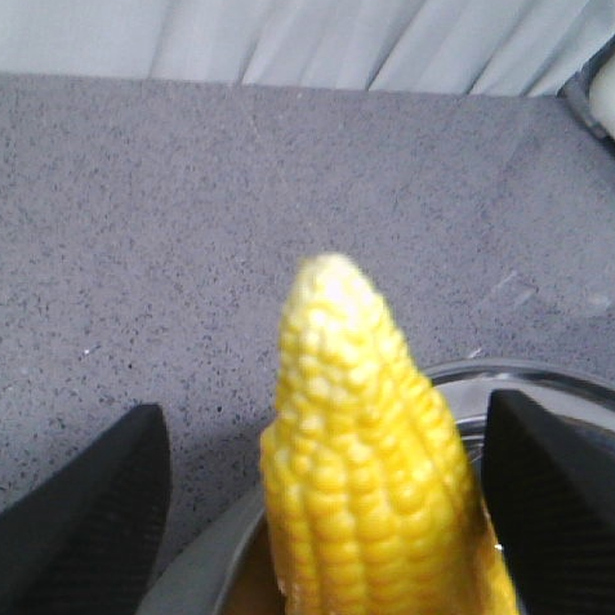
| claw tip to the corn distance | 24mm |
